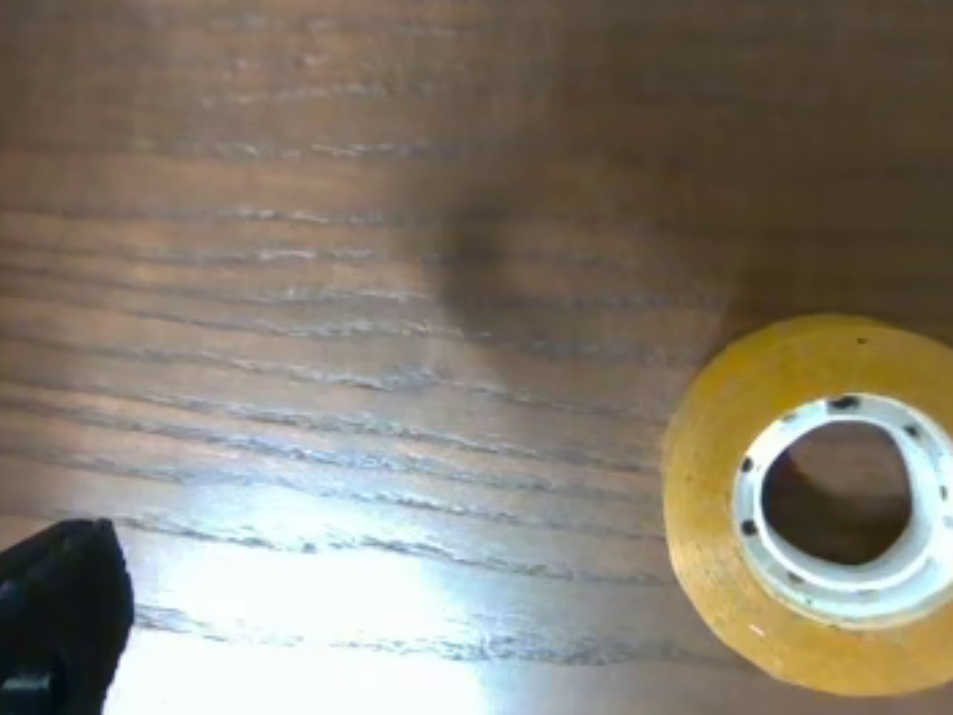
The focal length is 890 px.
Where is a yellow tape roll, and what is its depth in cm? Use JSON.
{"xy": [875, 629], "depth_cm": 13.0}
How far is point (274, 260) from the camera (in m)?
0.156
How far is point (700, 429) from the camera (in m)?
0.134
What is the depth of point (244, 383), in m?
0.158
